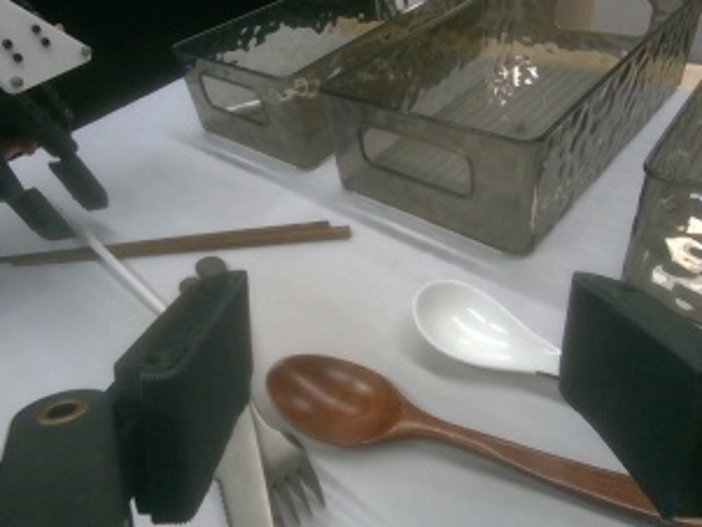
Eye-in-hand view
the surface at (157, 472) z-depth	69mm
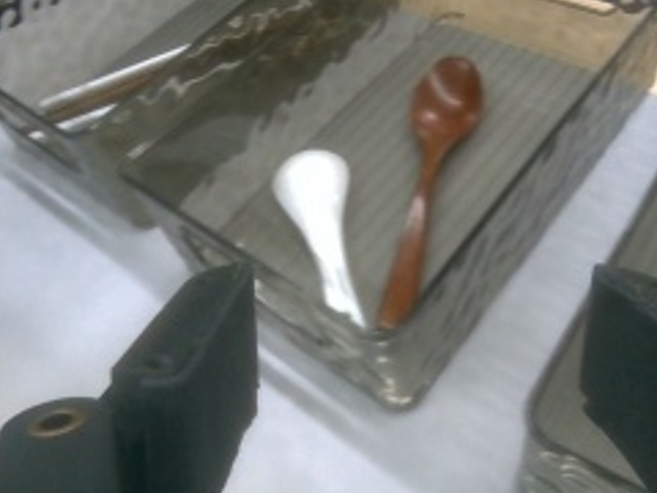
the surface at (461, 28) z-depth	402mm
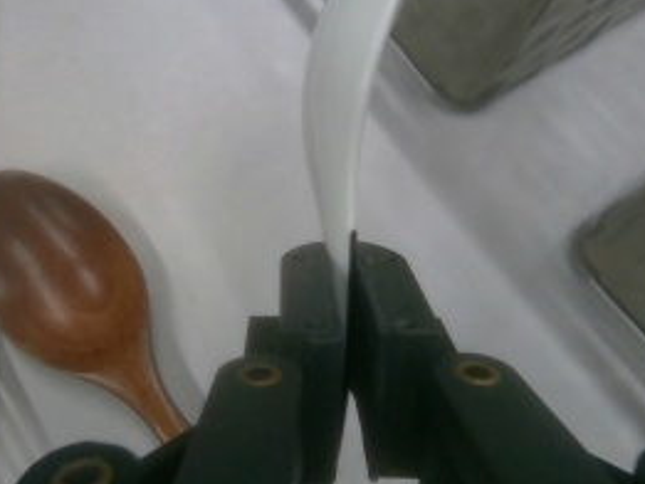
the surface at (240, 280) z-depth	163mm
